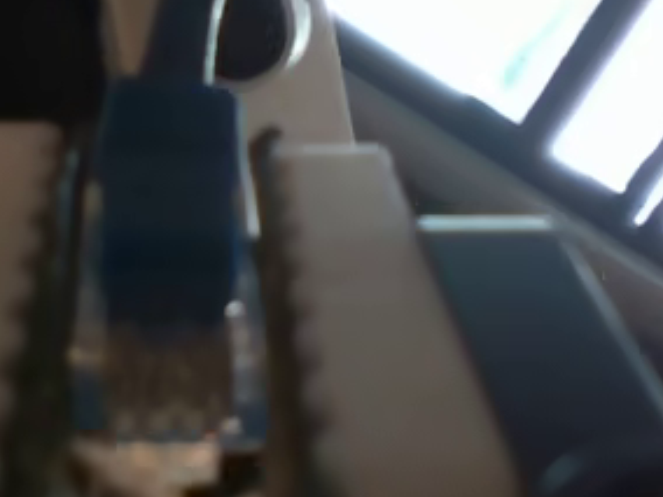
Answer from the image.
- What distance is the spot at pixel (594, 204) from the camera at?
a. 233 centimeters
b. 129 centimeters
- a
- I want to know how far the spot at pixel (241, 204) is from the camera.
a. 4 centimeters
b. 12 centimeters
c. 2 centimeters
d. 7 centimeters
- b
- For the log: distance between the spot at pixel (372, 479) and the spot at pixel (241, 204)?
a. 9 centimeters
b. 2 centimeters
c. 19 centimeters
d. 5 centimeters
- d
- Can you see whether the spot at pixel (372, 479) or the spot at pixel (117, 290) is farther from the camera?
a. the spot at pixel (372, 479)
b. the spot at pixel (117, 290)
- b
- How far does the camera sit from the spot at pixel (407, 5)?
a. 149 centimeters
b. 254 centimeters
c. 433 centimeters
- b
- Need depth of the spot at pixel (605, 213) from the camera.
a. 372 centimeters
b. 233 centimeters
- b
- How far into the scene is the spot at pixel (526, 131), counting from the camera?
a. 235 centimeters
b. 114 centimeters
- a
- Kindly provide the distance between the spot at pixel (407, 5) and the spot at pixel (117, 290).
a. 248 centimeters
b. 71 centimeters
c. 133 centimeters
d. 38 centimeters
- a
